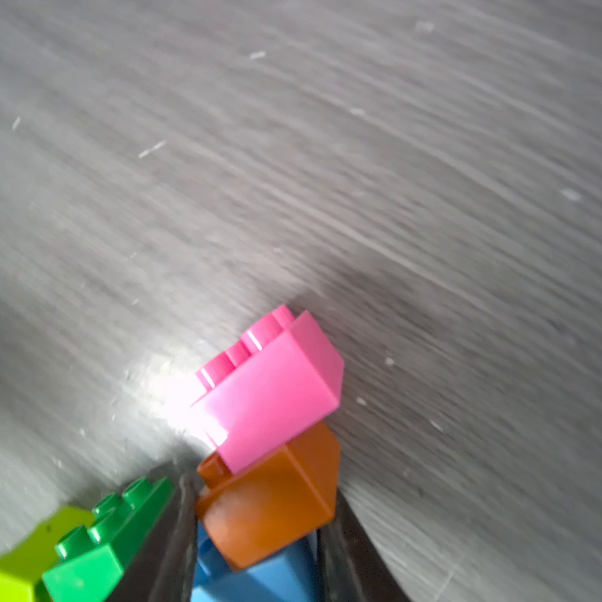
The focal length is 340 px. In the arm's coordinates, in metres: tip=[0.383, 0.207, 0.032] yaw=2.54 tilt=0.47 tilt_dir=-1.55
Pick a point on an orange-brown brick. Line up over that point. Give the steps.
Orange-brown brick: at (270, 505)
Spot straight below the gripper: (267, 496)
Gap right in the picture ≈ 0.005 m
Gap up in the picture ≈ 0.008 m (measured parallel to the ground, though from here the point appears below the landing spot)
Picture right, in the arm's axes = (cos(yaw), sin(yaw)) = (cos(2.54), sin(2.54)) = (-0.824, 0.566)
Picture up, in the arm's axes = (-sin(yaw), cos(yaw)) = (-0.566, -0.824)
Move = gap right × picture right + gap up × picture up = 0.005 × (-0.824, 0.566) + 0.008 × (-0.566, -0.824) = (-0.009, -0.004) m
Target = tip + move = (0.383, 0.207) + (-0.009, -0.004) = (0.374, 0.203) m
Length of the move = √((-0.009)² + (-0.004)²) = 0.010 m
Lined up already (within 0.02 m)? 0.010 < 0.02, so yes
